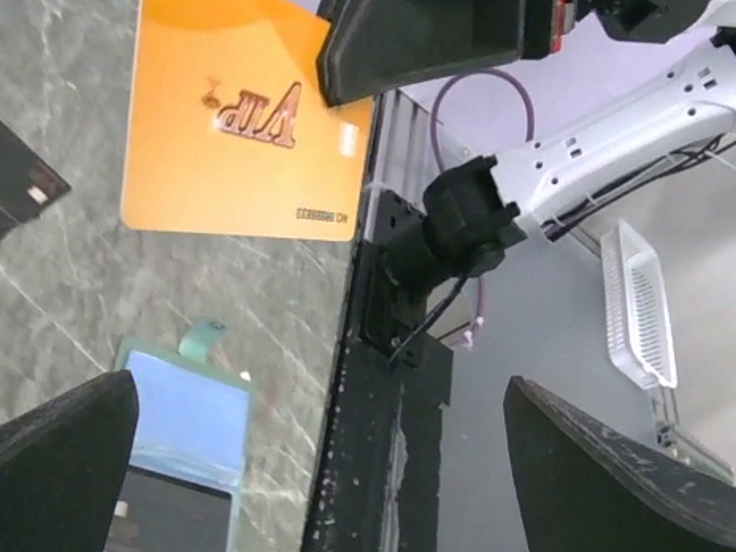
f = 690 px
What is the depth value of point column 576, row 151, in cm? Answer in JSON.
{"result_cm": 55.9}
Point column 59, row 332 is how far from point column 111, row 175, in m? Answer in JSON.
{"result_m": 0.142}
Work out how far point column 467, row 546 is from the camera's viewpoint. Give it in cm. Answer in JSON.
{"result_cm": 57.2}
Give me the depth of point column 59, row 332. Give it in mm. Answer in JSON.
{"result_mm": 430}
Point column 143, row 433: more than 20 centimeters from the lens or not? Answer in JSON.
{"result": true}
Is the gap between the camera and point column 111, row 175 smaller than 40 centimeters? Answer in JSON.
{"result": false}
